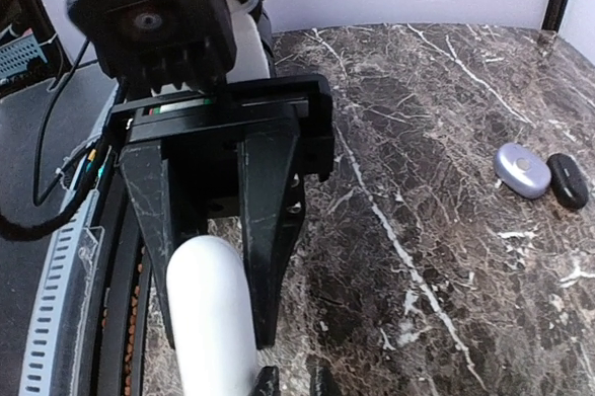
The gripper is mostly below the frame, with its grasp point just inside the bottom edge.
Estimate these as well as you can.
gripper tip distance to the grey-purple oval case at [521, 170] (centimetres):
29
